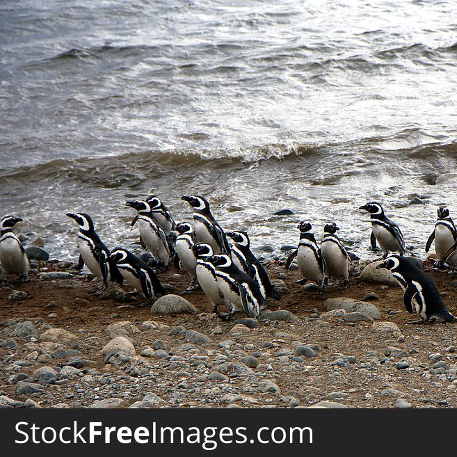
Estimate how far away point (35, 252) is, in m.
17.64
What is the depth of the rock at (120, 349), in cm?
1028.9
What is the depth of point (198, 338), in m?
11.23
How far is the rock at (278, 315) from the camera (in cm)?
1250.8
